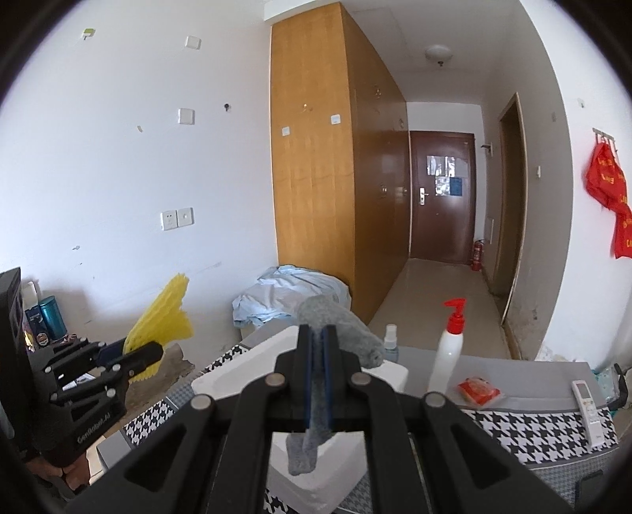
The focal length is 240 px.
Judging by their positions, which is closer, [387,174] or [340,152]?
[340,152]

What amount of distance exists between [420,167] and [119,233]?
3.704 meters

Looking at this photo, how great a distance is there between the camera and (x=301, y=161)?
4.696 ft

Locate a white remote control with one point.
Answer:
(587, 407)

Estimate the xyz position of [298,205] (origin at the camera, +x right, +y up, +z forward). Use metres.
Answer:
(-0.116, 0.412, 1.542)

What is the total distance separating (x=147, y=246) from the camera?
895mm

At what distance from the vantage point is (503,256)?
81.08 inches

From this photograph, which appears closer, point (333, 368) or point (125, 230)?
point (333, 368)

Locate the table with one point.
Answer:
[533, 431]

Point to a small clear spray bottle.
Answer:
(390, 344)

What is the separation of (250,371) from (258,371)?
0.012 meters

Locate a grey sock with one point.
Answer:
(339,327)

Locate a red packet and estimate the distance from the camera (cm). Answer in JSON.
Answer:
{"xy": [478, 389], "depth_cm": 32.8}

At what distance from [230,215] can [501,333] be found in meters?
2.261

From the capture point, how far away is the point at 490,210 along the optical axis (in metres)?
2.537

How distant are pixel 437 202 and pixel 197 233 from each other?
3.328 meters

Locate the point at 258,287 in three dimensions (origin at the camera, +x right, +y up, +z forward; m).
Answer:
(-0.364, -0.117, 1.500)

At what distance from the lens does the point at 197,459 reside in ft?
0.150

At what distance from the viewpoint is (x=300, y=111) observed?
131.6 centimetres

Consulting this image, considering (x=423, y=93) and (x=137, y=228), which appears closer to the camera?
(x=137, y=228)

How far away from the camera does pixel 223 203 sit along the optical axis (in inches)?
49.20

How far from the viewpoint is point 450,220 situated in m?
3.220
